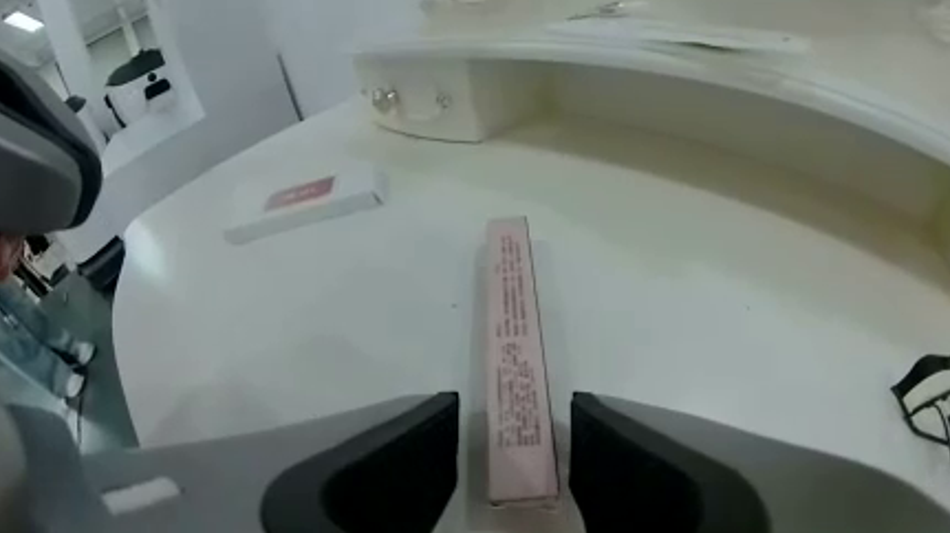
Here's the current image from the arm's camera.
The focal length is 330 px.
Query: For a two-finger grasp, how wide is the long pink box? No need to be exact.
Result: Around 2cm.
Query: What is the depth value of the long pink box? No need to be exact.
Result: Around 11cm.
